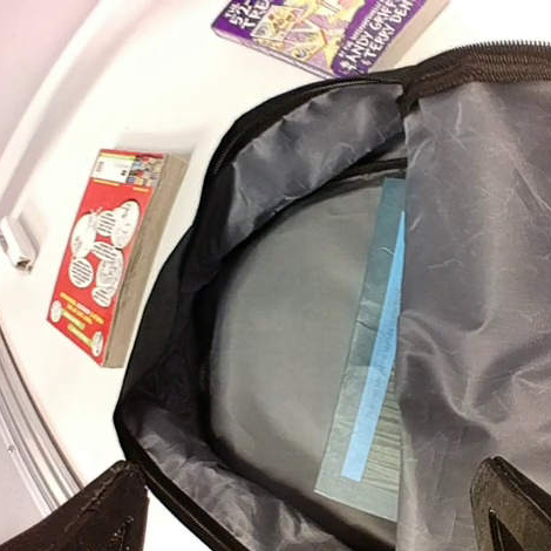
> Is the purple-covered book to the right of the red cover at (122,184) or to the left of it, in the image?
right
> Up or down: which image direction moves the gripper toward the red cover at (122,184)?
up
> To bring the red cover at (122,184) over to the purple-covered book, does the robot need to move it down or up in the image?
up
